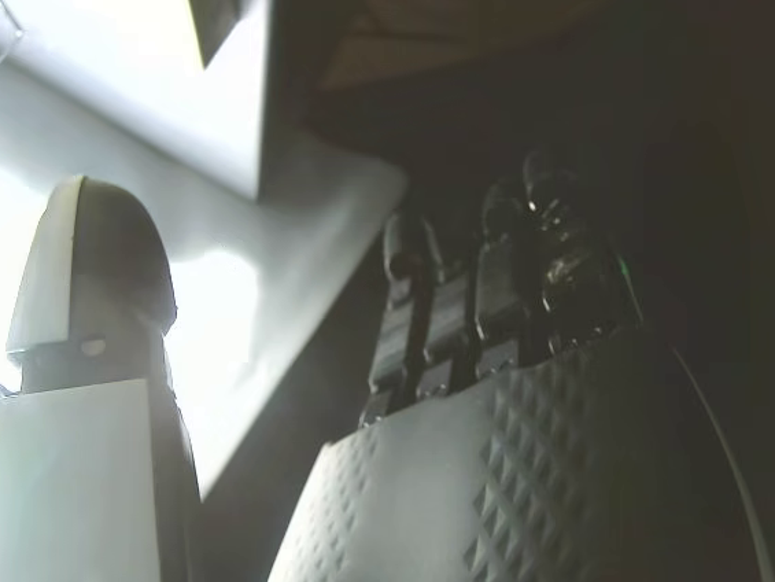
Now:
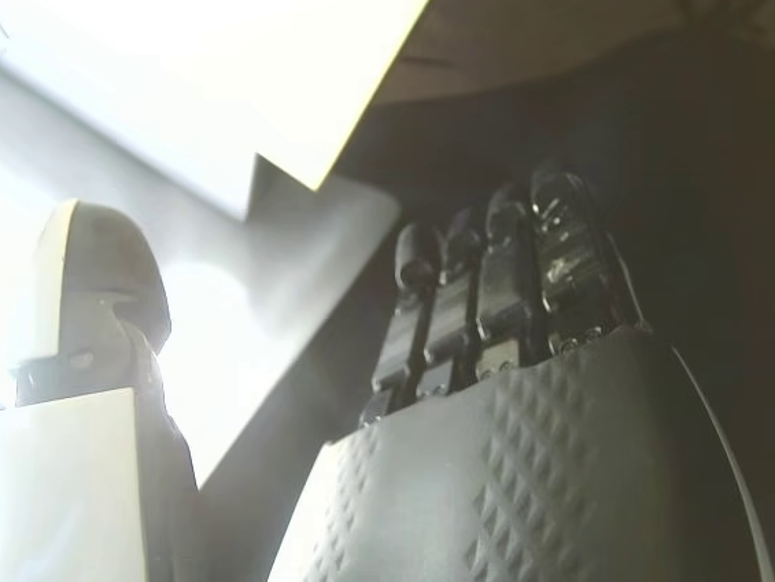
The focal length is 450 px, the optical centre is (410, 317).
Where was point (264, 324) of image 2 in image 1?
[279, 301]
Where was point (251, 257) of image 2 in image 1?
[263, 236]
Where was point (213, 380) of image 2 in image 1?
[233, 357]
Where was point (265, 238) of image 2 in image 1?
[277, 215]
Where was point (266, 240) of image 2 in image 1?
[277, 219]
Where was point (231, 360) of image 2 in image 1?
[249, 337]
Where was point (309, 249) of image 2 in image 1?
[319, 225]
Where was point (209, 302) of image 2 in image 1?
[225, 281]
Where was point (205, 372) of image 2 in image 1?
[224, 350]
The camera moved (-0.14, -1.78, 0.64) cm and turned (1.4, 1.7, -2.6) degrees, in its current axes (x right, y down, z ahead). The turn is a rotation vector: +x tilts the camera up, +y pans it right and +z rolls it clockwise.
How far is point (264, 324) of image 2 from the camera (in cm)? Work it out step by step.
In image 1: (279, 301)
Lens distortion: small
With the camera's turn undone = (279, 301) rotated by (-1.4, -1.7, 2.6) degrees = (265, 306)
Parallax in y = 306 - 324 = -18 px
Pixels from centre = 306 - 317 = -11 px
Depth = (focal length * move down - pixels from centre * move ahead) / parallax = (450 * (-1.78) - (-11) * 0.64) / (-18) = (-801 - (-7.04)) / (-18) = -793.96 / (-18) = 44.1 cm
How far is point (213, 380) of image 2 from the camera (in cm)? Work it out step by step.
In image 1: (233, 357)
Lens distortion: small
With the camera's turn undone = (233, 357) rotated by (-1.4, -1.7, 2.6) degrees = (215, 360)
Parallax in y = 360 - 380 = -20 px
Pixels from centre = 360 - 317 = 43 px
Depth = (focal length * move down - pixels from centre * move ahead) / parallax = (450 * (-1.78) - 43 * 0.64) / (-20) = (-801 - 27.52) / (-20) = -828.52 / (-20) = 41.4 cm
